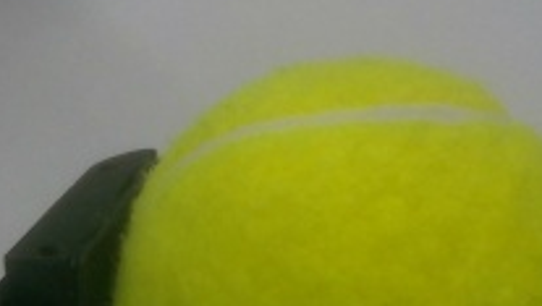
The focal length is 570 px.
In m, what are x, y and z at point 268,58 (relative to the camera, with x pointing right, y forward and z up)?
(-0.001, 0.222, 0.037)

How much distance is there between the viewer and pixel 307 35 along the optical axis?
23.1 cm

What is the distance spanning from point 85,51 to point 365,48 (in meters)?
0.111

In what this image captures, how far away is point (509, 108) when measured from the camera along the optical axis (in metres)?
0.203

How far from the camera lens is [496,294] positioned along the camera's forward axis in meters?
0.047

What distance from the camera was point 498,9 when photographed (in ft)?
0.785

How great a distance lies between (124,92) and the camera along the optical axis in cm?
21.2

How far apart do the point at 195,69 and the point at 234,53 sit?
0.017 m

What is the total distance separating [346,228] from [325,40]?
18.8 centimetres

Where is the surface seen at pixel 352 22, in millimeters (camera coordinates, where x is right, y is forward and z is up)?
(34, 236, 55)

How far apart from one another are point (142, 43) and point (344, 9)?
8.5cm

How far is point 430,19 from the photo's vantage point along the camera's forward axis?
0.236 metres

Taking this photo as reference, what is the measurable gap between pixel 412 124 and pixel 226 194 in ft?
0.060

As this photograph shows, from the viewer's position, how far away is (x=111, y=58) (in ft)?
0.733

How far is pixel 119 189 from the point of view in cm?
7.3

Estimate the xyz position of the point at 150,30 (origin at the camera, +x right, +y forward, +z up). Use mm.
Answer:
(-49, 234, 50)

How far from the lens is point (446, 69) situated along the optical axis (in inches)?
8.53
